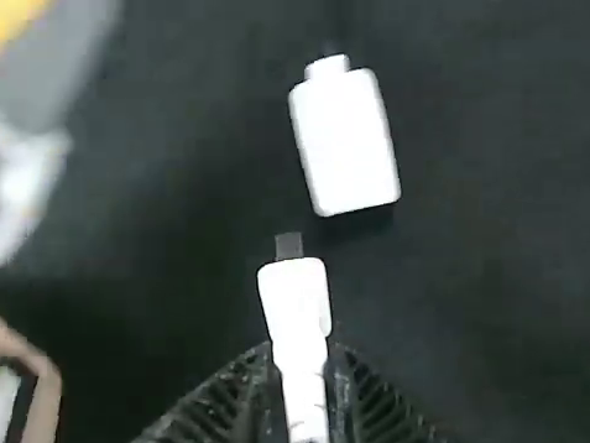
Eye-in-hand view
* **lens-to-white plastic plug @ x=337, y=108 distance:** 8 inches
